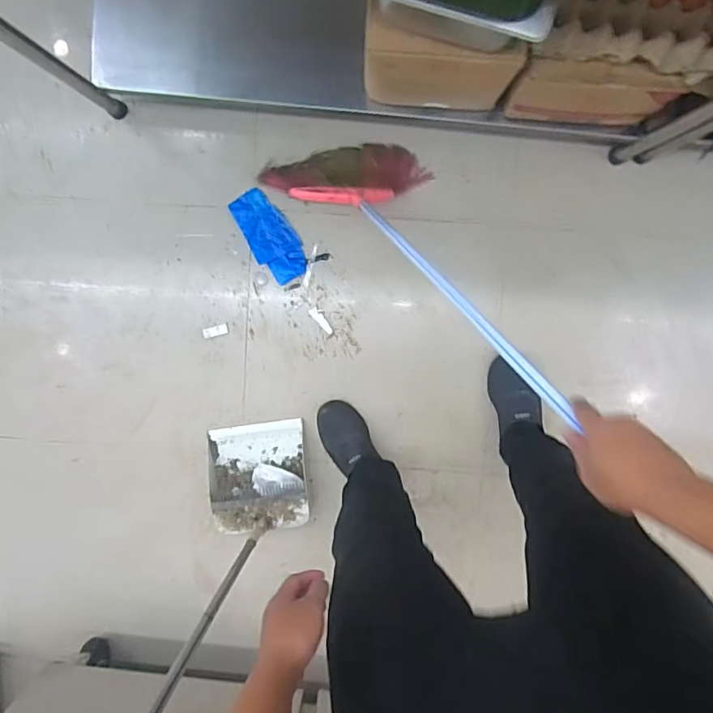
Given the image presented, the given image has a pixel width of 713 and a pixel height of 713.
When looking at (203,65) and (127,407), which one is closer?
(203,65)

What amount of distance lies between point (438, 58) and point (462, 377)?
25.08 inches

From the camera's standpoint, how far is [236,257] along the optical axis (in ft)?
3.768

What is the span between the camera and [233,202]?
111.4 cm

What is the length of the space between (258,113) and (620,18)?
2.297 feet

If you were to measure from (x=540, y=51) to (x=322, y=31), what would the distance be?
473 millimetres

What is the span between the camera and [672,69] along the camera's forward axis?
2.588ft

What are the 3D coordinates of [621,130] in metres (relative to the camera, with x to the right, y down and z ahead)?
(0.510, -0.436, 0.986)

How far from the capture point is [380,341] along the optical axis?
1169 millimetres

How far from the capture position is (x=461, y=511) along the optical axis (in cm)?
119.9

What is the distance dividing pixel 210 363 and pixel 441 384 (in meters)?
0.537

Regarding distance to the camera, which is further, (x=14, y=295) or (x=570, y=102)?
(x=14, y=295)

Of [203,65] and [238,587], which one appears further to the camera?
[238,587]

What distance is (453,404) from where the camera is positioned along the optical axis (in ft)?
3.849

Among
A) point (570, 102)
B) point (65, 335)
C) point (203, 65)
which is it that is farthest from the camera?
point (65, 335)

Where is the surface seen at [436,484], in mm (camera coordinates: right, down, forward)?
(186, 299, 1193)

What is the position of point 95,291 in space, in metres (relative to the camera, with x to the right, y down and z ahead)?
(-0.598, -0.149, 1.171)

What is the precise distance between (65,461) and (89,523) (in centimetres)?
16.5

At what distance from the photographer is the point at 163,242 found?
1.162 metres

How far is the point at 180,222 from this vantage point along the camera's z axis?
1.153 metres

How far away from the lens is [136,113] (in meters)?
1.102

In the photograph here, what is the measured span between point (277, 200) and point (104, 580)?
1007 millimetres

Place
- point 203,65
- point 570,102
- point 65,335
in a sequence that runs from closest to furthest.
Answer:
point 570,102, point 203,65, point 65,335
